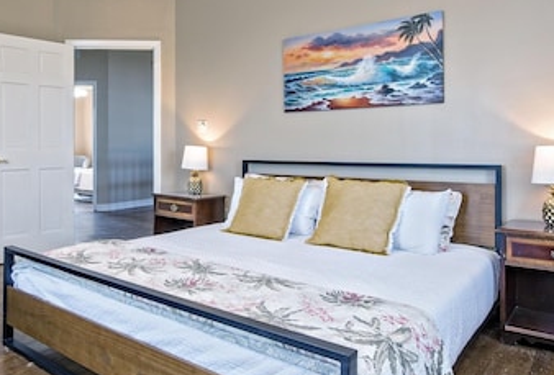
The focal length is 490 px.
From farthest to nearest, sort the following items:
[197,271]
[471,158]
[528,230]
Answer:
[471,158], [528,230], [197,271]

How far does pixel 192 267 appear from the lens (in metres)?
2.45

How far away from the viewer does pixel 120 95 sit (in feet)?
27.1

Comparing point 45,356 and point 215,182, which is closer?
point 45,356

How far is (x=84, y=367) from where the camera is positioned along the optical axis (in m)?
2.33

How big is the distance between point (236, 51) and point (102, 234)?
9.71 feet

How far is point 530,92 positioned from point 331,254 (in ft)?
5.37

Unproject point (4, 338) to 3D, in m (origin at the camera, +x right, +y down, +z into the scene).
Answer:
(-1.55, 0.85, 2.67)

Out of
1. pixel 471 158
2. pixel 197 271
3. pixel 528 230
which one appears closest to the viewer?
pixel 197 271

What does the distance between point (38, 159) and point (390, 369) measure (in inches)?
166

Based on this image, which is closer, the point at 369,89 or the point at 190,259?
the point at 190,259

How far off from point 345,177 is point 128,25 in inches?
111

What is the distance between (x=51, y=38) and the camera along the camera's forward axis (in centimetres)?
484

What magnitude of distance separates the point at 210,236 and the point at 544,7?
256 centimetres

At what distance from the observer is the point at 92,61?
313 inches

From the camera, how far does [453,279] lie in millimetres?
2515

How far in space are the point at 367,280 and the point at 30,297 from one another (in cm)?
171

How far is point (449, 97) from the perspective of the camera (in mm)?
3513

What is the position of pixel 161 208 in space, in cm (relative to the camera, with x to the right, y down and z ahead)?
(-113, 20, 467)

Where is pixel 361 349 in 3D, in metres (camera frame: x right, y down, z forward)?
(0.24, 0.49, 1.57)

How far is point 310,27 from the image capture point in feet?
13.4

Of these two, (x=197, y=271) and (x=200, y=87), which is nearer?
(x=197, y=271)

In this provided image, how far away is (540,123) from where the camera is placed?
3234 millimetres
